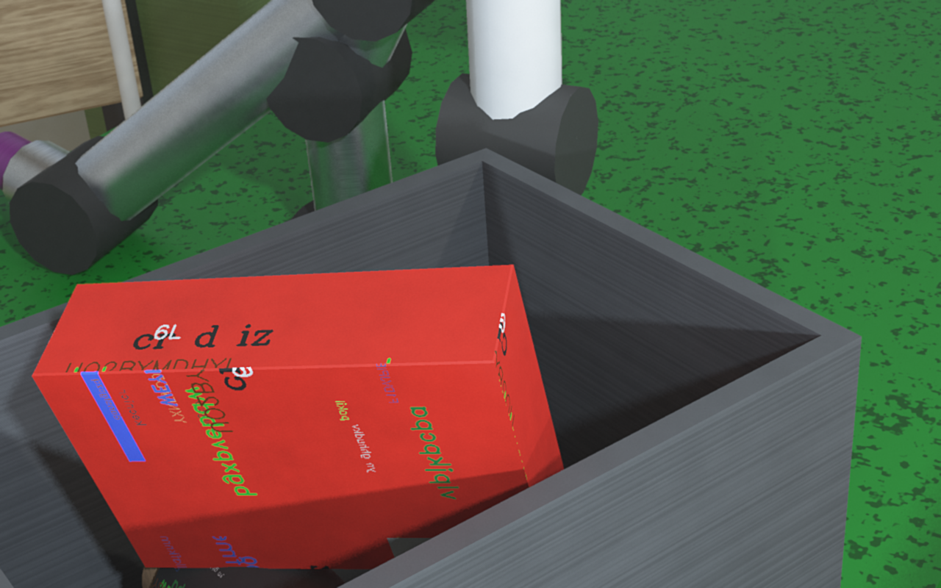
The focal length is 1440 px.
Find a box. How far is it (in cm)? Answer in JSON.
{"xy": [301, 411], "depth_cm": 62.7}
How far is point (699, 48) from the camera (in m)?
1.630
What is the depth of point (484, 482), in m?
0.643
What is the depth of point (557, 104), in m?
0.951
